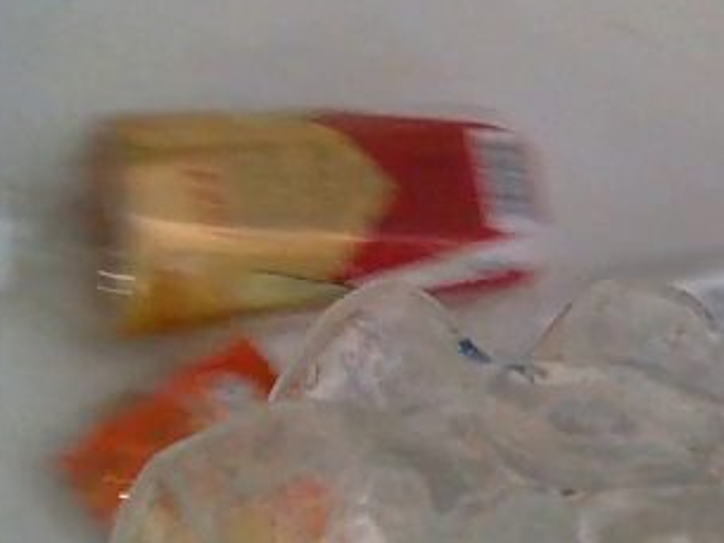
more remote of the spot at pixel (115, 8) and the spot at pixel (162, 394) ... the spot at pixel (115, 8)
true distance the spot at pixel (115, 8) to the spot at pixel (665, 190) ... 25.3 centimeters
the spot at pixel (599, 174) vs the spot at pixel (172, 409) nearer ... the spot at pixel (172, 409)
true distance the spot at pixel (402, 29) to the spot at pixel (172, 409) ... 20.4 centimeters
the spot at pixel (402, 29) distance from viewpoint ... 38.6 centimeters
the spot at pixel (665, 190) depth (from camera) ... 43.1 centimeters
the spot at pixel (48, 138) depth value ... 31.4 centimeters
distance from the spot at pixel (48, 138) to the spot at pixel (599, 174) ... 22.9 centimeters
